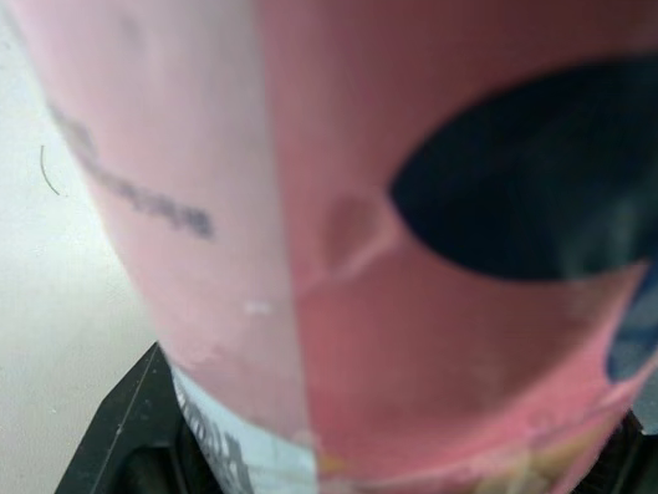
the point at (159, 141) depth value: 49 millimeters
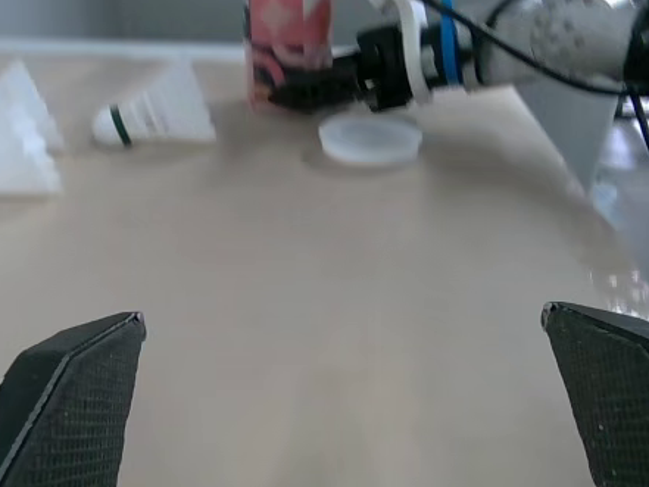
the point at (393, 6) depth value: 407 millimeters
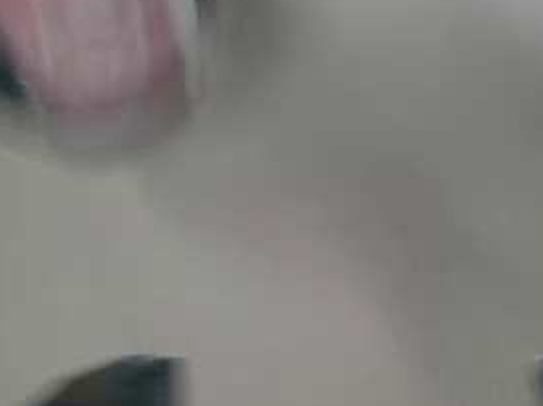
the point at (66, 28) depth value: 191 millimeters
